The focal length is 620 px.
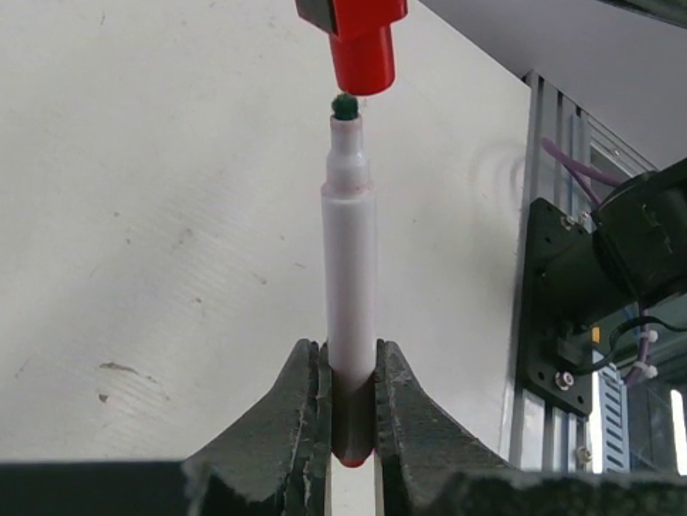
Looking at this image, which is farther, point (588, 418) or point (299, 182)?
point (588, 418)

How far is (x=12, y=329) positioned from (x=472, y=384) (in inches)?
10.73

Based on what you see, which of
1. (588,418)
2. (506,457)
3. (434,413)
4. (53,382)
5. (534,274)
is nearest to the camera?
(434,413)

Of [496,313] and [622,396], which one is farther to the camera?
[622,396]

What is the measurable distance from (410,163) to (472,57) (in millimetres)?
204

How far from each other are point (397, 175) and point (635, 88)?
0.371 m

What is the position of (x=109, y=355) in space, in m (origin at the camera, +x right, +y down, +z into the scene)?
(-0.109, 0.046, 0.290)

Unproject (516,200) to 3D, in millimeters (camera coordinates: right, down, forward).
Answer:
(153, -50, 541)

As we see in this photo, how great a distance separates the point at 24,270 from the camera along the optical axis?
0.947ft

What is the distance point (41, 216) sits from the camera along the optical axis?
1.003 ft

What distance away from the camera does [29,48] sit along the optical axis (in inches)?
13.75

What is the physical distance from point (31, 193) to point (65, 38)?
112 mm

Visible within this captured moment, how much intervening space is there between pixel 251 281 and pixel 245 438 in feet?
0.881

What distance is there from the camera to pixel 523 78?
0.691m

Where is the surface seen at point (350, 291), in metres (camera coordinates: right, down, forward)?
(0.001, 0.006, 0.102)

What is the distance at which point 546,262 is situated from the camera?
1.643 feet

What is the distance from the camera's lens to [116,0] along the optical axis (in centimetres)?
40.4

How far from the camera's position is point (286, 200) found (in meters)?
0.397

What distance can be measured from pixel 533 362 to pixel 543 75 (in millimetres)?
384

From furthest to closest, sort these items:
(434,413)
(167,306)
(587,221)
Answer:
(587,221)
(167,306)
(434,413)

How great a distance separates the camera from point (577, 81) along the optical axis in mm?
684

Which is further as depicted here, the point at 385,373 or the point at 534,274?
the point at 534,274

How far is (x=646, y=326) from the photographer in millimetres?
538
